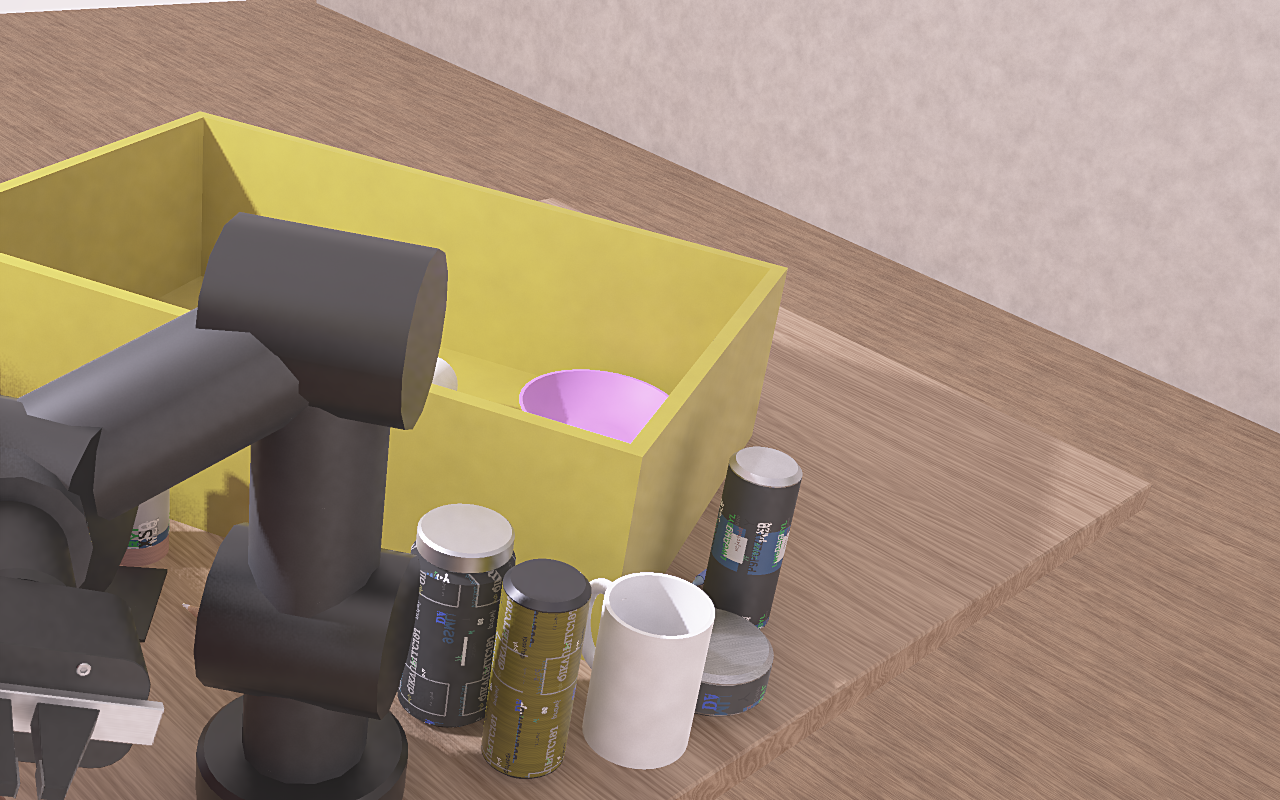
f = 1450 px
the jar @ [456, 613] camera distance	88.4 centimeters
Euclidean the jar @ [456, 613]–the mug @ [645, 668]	12.0 centimeters
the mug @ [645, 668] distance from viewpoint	88.9 centimeters
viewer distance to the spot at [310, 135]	459.5 centimeters
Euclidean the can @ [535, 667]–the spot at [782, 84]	387.9 centimeters
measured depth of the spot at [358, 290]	67.8 centimeters
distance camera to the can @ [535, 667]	85.6 centimeters
